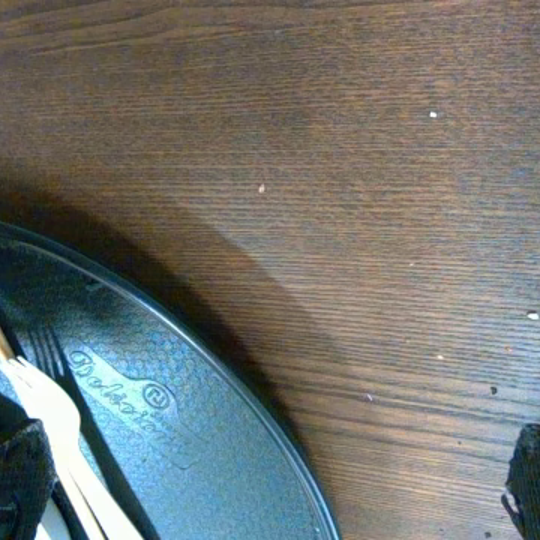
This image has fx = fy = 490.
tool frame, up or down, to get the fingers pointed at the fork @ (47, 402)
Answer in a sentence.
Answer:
Move the gripper down.
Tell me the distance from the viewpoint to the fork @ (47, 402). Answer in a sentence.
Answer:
I'd estimate 10.0 inches.
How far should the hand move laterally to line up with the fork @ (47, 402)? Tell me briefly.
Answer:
About 4.8 inches to the left, I think.
